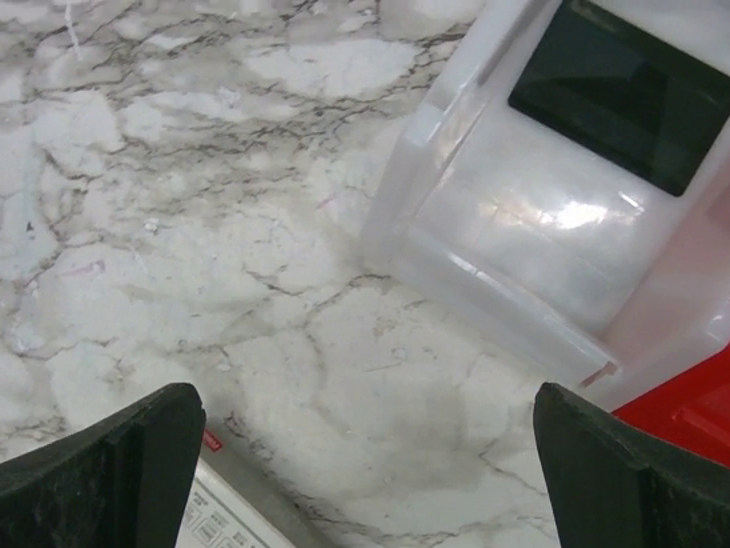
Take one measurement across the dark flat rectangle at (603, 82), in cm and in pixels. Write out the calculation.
True size ~ 8.3 cm
Opposite edges: (539, 47), (711, 142)
Size in the image = sqrt((711 - 539)**2 + (142 - 47)**2) = 196 px
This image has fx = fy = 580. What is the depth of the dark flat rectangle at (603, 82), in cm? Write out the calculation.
Distance = focal length * true size / size in the image = 580 * 8.3 / 196 = 24.6 cm
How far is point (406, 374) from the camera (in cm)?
26.5
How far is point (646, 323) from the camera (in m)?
0.218
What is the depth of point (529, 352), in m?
0.227
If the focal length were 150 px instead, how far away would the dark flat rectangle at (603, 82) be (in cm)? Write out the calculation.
Distance = focal length * true size / size in the image = 150 * 8.3 / 196 = 6.4 cm
